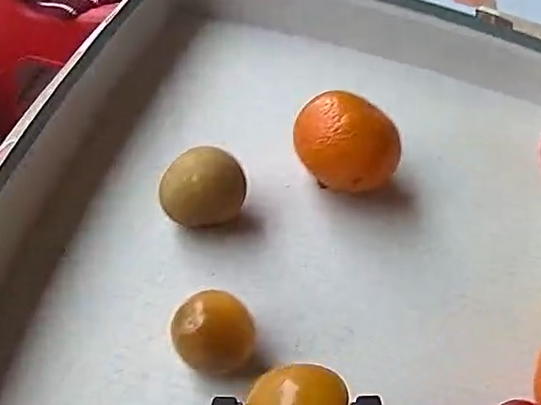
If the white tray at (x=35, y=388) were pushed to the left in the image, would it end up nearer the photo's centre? no
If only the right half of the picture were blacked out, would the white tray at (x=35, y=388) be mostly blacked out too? no
